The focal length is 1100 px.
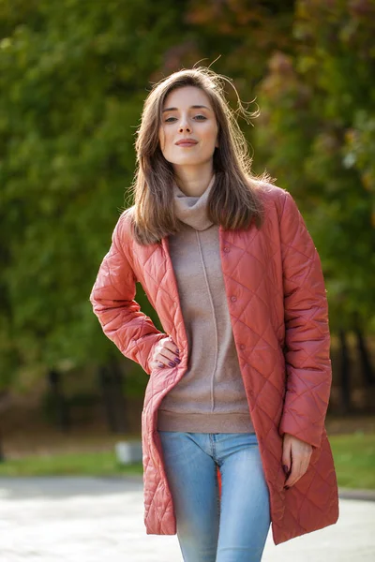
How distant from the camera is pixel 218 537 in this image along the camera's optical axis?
3.57m

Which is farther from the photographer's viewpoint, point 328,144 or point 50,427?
point 50,427

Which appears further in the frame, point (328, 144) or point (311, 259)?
point (328, 144)

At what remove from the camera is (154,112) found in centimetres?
393

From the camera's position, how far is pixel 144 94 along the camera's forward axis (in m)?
22.6

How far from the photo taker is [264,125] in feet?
54.4

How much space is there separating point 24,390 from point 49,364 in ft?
7.94

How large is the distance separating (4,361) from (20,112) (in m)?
6.17

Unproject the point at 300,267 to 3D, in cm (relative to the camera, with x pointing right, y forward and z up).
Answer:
(38, 368, 5)

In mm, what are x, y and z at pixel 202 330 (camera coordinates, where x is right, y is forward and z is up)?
(52, 3719, -166)

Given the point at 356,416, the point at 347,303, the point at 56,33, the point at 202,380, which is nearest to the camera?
the point at 202,380

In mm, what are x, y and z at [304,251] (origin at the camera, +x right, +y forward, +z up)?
(393, 3705, 99)

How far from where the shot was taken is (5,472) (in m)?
18.4

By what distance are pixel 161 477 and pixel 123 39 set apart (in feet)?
61.7

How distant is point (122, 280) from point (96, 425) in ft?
108

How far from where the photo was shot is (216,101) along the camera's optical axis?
3.90 metres

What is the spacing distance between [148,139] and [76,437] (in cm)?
2953

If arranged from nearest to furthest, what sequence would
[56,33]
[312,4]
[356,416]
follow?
[312,4] → [56,33] → [356,416]

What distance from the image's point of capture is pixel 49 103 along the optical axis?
896 inches

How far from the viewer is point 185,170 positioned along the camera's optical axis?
3.92m

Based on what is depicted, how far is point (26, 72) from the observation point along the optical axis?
22.4m

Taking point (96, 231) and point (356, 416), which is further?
point (356, 416)

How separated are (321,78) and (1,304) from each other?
12525 millimetres
